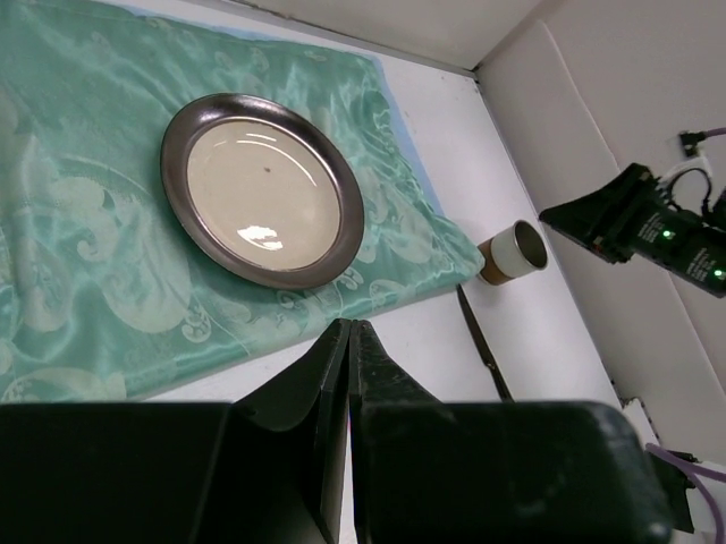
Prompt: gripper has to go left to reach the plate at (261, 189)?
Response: yes

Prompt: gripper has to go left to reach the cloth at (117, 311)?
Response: yes

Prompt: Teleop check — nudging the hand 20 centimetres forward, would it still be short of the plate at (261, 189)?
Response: yes

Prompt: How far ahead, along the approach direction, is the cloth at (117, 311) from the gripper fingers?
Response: Still 11.5 centimetres.

